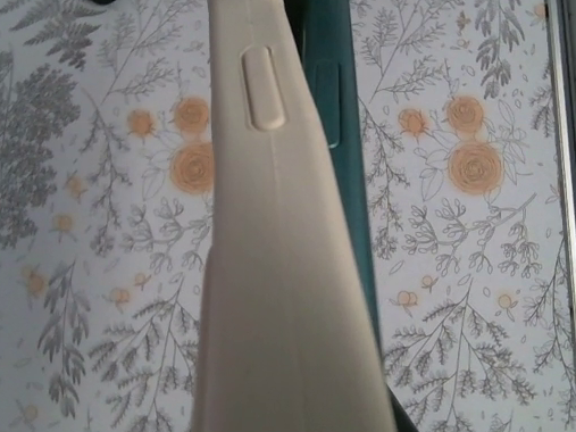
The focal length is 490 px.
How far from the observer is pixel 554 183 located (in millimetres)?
351

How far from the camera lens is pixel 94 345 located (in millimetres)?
351

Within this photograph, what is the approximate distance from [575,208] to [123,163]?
331 mm

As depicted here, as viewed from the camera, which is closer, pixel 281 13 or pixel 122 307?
pixel 281 13

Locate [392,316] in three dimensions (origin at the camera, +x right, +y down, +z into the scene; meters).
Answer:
(0.073, 0.070, 0.345)

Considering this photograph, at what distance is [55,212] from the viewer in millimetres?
363

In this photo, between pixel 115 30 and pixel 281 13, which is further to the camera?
pixel 115 30

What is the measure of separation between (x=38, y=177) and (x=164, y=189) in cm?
9.7

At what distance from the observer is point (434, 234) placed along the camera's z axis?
350mm

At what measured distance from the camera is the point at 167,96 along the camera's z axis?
0.370 metres

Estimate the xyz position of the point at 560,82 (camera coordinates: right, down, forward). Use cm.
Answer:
(20.4, -10.0, 35.9)

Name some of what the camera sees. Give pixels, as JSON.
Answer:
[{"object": "phone case", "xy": [330, 92]}]

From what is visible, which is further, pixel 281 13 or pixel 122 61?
pixel 122 61

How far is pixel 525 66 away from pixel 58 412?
1.376ft

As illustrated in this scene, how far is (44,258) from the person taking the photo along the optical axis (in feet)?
1.179

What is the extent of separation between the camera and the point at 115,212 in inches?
14.22

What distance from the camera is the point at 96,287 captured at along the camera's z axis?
0.355 metres

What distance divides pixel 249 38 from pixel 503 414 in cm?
34.6
